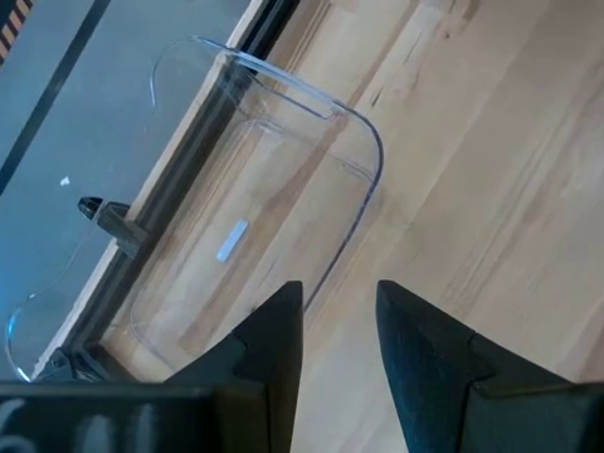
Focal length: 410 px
Q: From the basket at (x=267, y=189), how far is the spot at pixel (x=271, y=214) (m)? No need to be exact.
A: 0.02 meters.
Q: From the spot at pixel (x=27, y=54), how far is the spot at pixel (x=125, y=327)?
a: 5.83 meters
b: 1.01 meters
c: 1.81 meters
d: 3.25 meters
A: c
Q: From the spot at pixel (x=131, y=110), how far is the spot at pixel (x=92, y=131)?
a: 0.28 meters
b: 0.18 meters
c: 0.12 meters
A: b
Q: From the spot at pixel (x=391, y=363), how far is the spot at pixel (x=288, y=403)?
a: 0.17 meters
b: 0.09 meters
c: 0.05 meters
d: 0.03 meters
A: d
